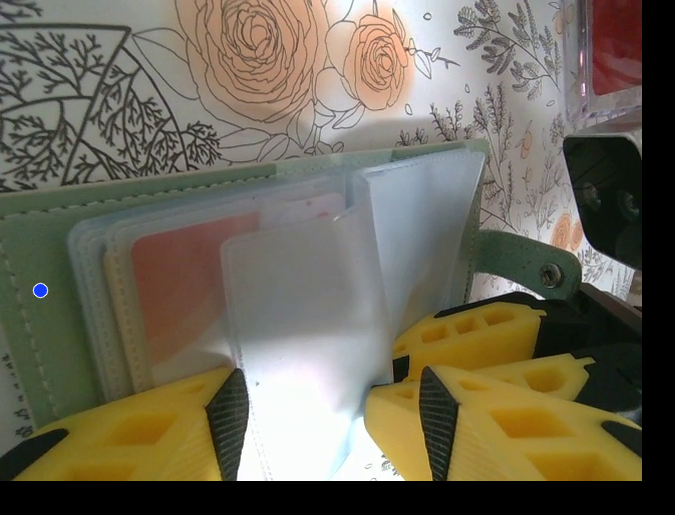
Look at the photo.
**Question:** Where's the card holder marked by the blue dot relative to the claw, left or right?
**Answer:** left

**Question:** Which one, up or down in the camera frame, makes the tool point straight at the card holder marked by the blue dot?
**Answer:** up

